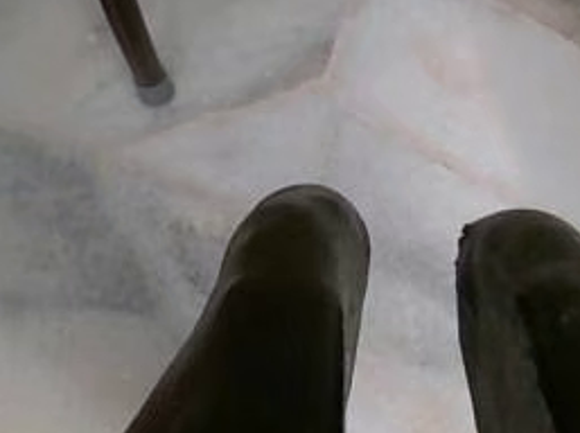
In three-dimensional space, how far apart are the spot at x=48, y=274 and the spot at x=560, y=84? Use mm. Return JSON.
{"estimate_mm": 391}
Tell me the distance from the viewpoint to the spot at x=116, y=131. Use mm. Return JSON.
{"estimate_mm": 653}
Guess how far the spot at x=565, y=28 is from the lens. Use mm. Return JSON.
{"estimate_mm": 646}
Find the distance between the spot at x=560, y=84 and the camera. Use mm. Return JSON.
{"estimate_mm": 646}
